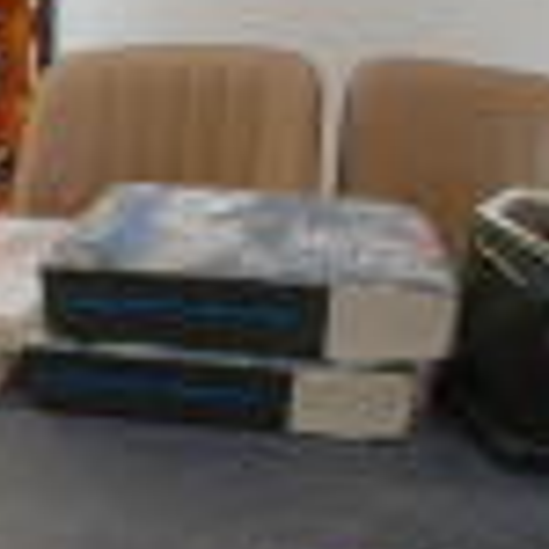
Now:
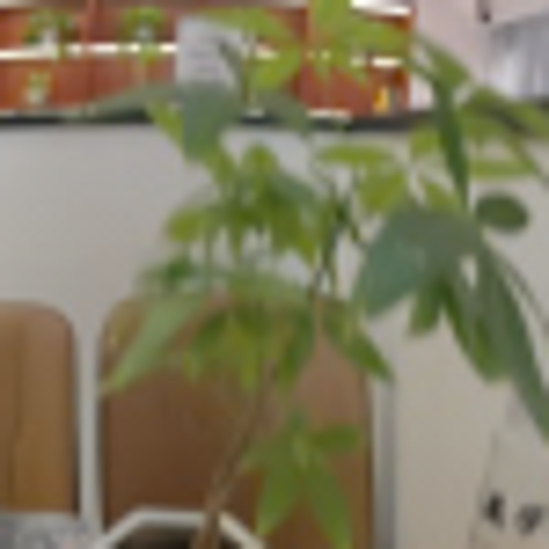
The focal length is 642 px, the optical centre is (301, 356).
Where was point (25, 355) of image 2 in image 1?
[263, 101]
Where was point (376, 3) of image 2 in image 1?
out of view
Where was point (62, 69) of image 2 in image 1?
out of view
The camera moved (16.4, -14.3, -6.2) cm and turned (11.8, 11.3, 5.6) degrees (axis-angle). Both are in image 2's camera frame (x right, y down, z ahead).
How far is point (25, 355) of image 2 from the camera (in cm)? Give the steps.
Same point in image 1: (263, 101)
Lens distortion: too large to triangulate
Depth ≈ 84.5 cm
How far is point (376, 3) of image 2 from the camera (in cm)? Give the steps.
Same point in image 1: out of view, so can't triangulate
Depth ≈ 422.3 cm
